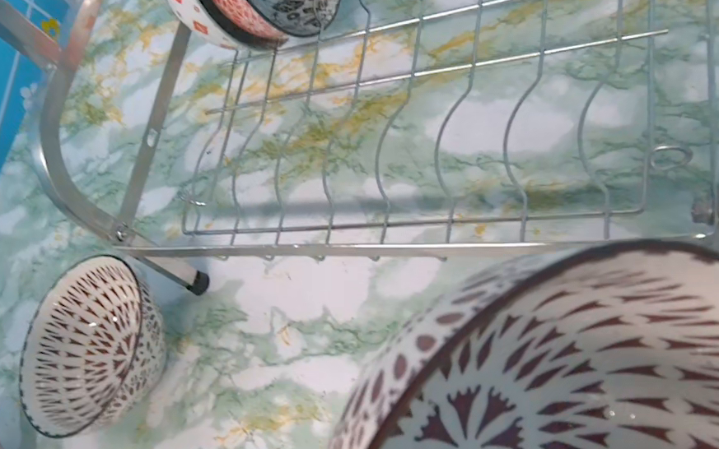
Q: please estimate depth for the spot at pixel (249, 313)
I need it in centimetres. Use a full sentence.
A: The spot at pixel (249, 313) appears at a camera distance of 36 centimetres.
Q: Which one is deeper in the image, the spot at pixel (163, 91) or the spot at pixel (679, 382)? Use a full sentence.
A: As for the spot at pixel (679, 382) and the spot at pixel (163, 91), the farther away is the spot at pixel (163, 91).
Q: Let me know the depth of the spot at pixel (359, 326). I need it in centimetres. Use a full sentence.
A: The distance between the lens and the spot at pixel (359, 326) is 33 centimetres.
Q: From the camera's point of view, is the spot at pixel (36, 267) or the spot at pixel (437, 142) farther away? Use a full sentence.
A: Comparing how far the spot at pixel (437, 142) and the spot at pixel (36, 267) are from the camera, the farther is the spot at pixel (36, 267).
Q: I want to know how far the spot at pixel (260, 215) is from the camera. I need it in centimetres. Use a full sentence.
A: The spot at pixel (260, 215) is at a depth of 39 centimetres.
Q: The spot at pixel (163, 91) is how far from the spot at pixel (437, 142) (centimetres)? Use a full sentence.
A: A straight line from the spot at pixel (437, 142) to the spot at pixel (163, 91) would be 18 centimetres long.
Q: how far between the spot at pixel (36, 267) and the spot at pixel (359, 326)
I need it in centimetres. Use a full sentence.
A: The distance from the spot at pixel (36, 267) to the spot at pixel (359, 326) is 34 centimetres.
